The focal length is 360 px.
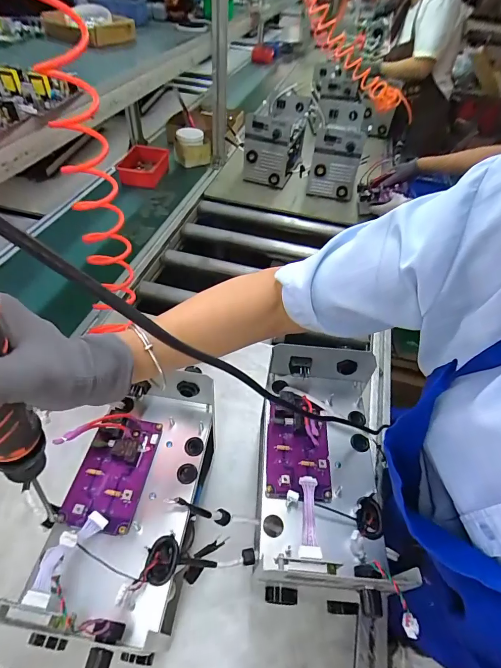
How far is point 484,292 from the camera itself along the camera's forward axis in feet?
0.781

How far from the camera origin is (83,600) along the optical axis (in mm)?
380

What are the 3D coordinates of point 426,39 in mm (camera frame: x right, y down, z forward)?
(701, -1174, 1428)

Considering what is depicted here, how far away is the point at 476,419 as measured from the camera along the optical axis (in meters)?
0.238

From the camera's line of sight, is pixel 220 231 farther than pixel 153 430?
Yes

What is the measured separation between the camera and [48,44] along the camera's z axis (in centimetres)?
105.2

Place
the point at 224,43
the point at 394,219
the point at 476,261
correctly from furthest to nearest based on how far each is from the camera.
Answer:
the point at 224,43, the point at 394,219, the point at 476,261

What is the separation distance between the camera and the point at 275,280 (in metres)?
0.355

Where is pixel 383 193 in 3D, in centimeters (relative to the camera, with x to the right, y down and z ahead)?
(42.1, -44.3, 113.4)

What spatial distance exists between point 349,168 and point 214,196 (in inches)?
17.64

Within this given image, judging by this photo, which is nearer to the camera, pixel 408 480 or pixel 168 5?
pixel 408 480

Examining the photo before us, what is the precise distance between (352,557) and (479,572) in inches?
8.45

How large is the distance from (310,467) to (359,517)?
0.259 ft

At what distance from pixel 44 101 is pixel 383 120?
4.637 feet

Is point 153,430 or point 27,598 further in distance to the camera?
point 153,430

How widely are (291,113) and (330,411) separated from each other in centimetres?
114.0

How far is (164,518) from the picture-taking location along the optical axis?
0.433m

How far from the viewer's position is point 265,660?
0.461 m

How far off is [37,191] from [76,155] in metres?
0.199

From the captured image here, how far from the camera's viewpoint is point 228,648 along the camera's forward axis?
0.465 m

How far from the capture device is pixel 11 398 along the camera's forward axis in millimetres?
200

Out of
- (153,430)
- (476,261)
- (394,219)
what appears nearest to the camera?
(476,261)

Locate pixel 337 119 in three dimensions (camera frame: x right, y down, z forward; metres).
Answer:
(0.306, -0.757, 1.265)
